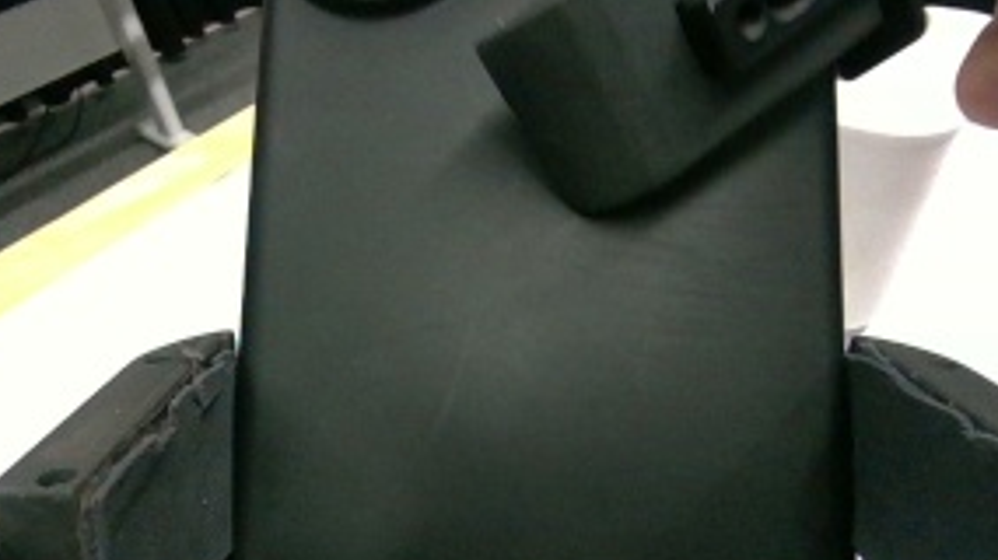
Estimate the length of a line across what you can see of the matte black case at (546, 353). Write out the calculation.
Physical span ≈ 6.5 cm
Endpoints: (243, 353), (838, 353)
Span in the image = 838 - 243 = 595 px
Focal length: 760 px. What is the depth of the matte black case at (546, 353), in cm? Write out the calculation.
Depth = focal length · physical span / span in the image = 760 · 6.5 / 595 = 8.3 cm
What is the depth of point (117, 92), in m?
2.08
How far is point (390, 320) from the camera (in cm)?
8.4
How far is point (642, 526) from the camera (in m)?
0.08
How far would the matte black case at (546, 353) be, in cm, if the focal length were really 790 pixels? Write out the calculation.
Depth = focal length · physical span / span in the image = 790 · 6.5 / 595 = 8.6 cm
